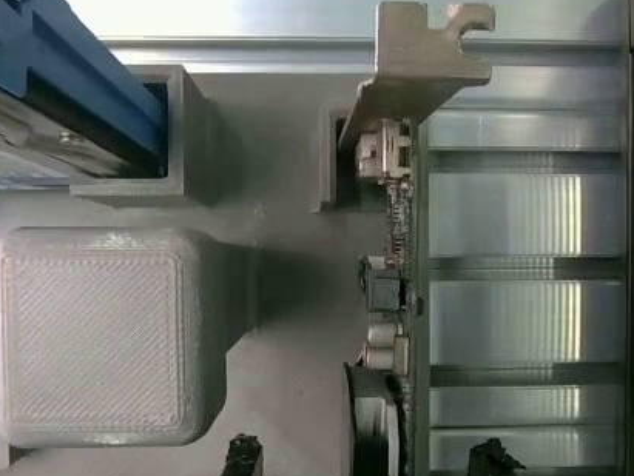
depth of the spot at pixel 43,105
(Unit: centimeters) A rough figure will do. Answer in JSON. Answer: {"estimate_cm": 11}
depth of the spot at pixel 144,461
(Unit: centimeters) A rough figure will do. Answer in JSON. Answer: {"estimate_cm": 22}
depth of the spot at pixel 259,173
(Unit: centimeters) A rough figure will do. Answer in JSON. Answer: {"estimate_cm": 22}
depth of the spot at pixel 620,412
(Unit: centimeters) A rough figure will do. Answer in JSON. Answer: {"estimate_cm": 21}
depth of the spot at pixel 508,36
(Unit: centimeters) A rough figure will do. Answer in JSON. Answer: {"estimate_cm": 23}
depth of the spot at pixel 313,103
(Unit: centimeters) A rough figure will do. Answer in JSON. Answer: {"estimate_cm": 22}
